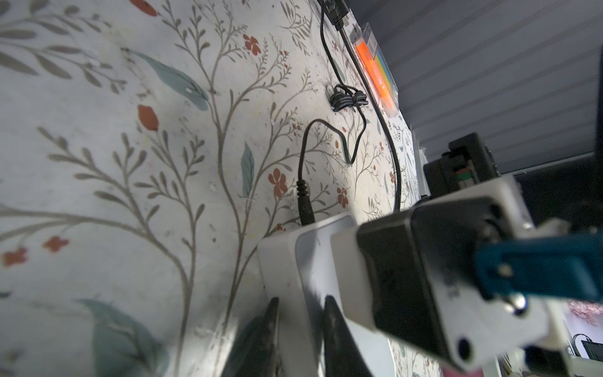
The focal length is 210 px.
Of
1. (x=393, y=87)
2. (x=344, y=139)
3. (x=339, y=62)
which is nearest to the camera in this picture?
(x=344, y=139)

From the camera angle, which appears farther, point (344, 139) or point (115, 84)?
point (344, 139)

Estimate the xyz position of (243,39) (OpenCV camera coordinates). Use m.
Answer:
(-0.037, -0.090, 0.137)

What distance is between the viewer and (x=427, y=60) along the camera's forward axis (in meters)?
0.45

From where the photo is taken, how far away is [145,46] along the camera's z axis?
0.09 meters

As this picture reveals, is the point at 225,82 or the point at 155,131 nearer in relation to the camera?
the point at 155,131

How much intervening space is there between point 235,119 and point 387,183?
0.23 meters

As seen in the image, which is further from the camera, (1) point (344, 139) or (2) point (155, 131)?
(1) point (344, 139)

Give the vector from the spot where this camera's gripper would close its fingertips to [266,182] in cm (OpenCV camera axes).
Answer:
(-1.9, -5.4, 2.7)

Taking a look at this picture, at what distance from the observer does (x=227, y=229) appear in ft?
0.31

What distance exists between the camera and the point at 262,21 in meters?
0.16

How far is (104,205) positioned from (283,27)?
0.18m

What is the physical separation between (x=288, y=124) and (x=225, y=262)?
0.10 m

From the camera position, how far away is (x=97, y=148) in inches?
2.69

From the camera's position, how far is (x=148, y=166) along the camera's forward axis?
0.256 feet

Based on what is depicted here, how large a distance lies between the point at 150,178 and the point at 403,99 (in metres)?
0.57

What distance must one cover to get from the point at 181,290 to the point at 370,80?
0.38 meters

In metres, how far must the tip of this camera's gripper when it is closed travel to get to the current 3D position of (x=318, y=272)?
0.02

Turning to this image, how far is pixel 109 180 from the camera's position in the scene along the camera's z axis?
6.9 cm

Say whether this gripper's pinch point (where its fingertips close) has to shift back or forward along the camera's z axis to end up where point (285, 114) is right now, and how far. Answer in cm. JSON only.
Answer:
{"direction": "forward", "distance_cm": 5.7}

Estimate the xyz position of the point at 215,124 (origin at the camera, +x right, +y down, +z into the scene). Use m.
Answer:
(-0.043, -0.030, 0.105)

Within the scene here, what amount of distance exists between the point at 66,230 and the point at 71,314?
0.069ft

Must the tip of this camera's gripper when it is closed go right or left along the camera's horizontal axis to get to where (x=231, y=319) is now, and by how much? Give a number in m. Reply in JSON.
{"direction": "left", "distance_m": 0.027}

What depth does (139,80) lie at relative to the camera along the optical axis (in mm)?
83

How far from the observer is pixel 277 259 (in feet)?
0.31

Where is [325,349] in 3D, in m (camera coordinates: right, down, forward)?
(0.009, 0.059, 0.083)

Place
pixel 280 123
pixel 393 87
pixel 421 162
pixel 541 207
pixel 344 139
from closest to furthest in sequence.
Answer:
1. pixel 541 207
2. pixel 280 123
3. pixel 344 139
4. pixel 393 87
5. pixel 421 162
